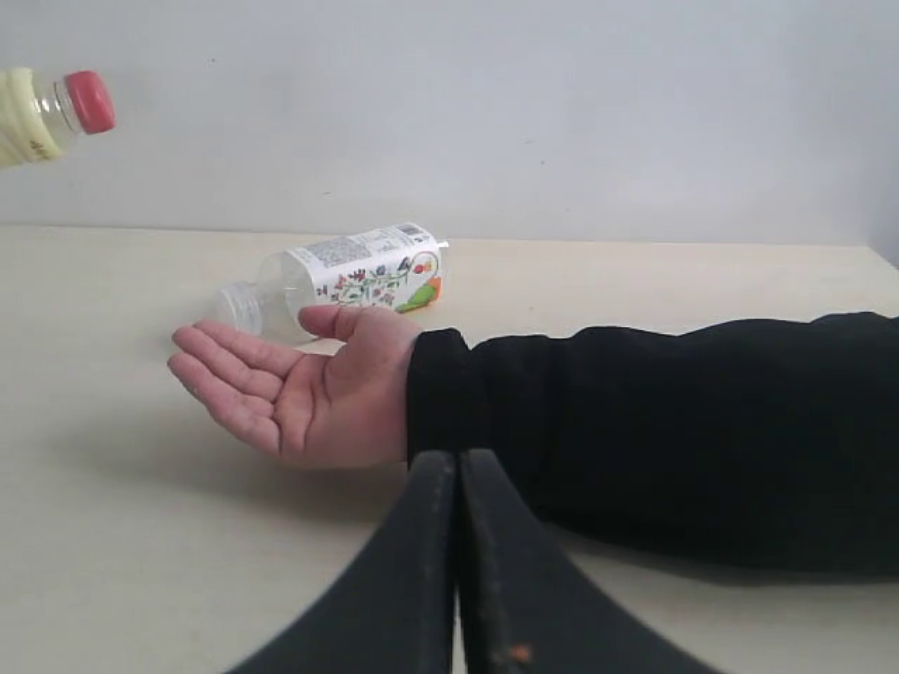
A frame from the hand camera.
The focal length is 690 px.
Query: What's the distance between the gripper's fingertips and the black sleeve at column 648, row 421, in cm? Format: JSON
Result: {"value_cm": 19.4}
